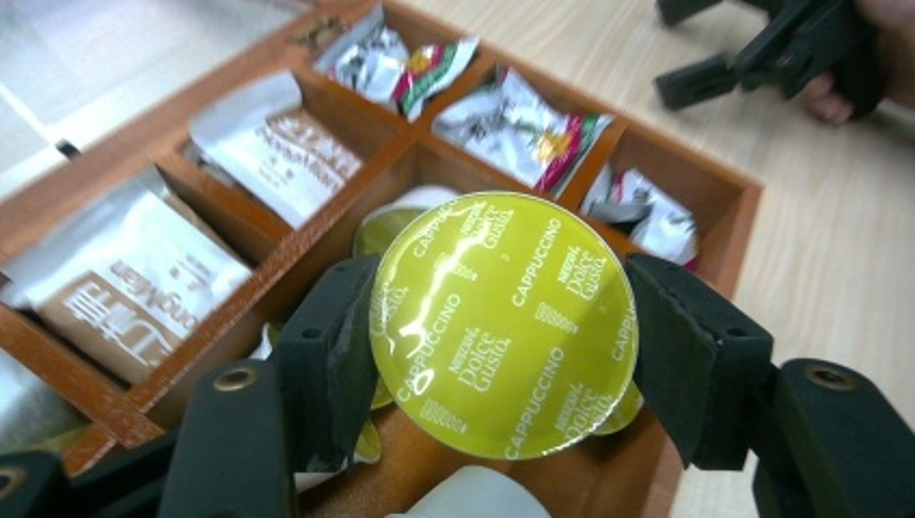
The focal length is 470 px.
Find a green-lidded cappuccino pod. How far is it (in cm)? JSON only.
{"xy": [503, 311], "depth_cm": 8.7}
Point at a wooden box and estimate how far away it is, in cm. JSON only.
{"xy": [611, 475], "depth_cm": 15.2}
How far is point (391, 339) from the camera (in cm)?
8.6
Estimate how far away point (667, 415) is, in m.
0.081
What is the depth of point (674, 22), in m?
0.337
